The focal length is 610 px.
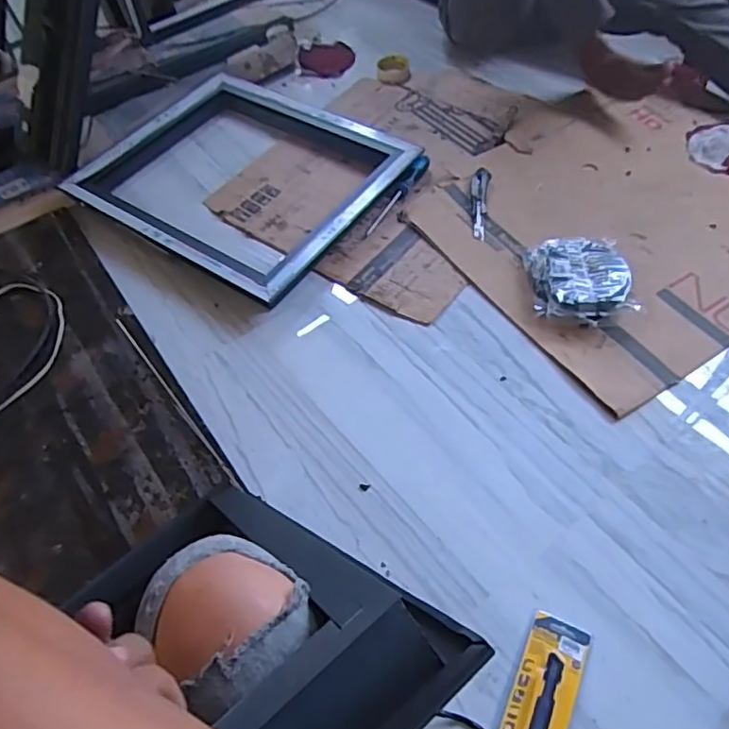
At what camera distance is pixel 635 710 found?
72.5cm

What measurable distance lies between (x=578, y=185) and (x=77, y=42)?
1049 mm

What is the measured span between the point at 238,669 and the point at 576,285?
0.895 meters

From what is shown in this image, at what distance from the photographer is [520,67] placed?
1563 millimetres

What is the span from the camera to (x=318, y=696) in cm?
29.9

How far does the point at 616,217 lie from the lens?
122.2 centimetres

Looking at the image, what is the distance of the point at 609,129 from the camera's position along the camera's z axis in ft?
4.494

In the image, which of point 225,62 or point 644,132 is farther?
point 225,62

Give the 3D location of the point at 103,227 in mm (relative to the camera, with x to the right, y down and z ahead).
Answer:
(-527, -276, 1217)

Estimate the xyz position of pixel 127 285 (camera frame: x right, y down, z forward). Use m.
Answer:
(-0.445, -0.147, 1.128)

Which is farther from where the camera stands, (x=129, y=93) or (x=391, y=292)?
(x=129, y=93)

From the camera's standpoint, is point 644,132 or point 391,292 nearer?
point 391,292

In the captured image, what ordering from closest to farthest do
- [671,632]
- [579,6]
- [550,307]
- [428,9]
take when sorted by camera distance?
[671,632] → [550,307] → [579,6] → [428,9]

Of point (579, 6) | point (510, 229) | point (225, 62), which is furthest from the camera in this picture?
point (225, 62)

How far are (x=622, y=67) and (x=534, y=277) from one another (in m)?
0.542

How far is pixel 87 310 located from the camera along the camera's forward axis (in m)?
1.089

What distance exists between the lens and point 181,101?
1.403m

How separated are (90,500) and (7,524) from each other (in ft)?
0.391

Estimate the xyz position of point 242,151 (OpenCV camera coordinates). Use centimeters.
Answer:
(-28.1, -48.7, 140.2)

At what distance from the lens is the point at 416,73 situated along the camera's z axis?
5.047 feet

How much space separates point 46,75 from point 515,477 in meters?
1.211

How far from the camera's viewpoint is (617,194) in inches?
49.50

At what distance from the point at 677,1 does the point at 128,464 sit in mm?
1471
